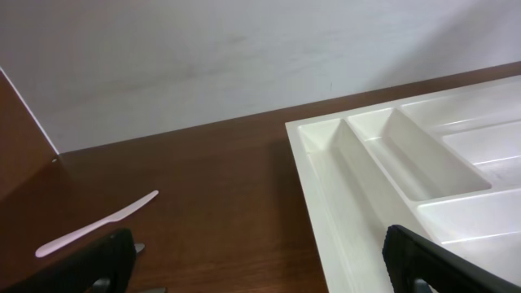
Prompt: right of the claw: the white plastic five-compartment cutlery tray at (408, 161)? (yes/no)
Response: Yes.

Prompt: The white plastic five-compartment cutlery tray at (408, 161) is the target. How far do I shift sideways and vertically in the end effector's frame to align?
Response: Go 204 mm right and 107 mm down.

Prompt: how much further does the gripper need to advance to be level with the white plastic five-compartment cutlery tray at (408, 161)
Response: 249 mm along the approach axis.

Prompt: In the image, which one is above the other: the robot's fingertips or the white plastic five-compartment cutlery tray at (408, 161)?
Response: In the image, the white plastic five-compartment cutlery tray at (408, 161) is above the robot's fingertips.

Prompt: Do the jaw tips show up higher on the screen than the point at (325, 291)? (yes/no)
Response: Yes.

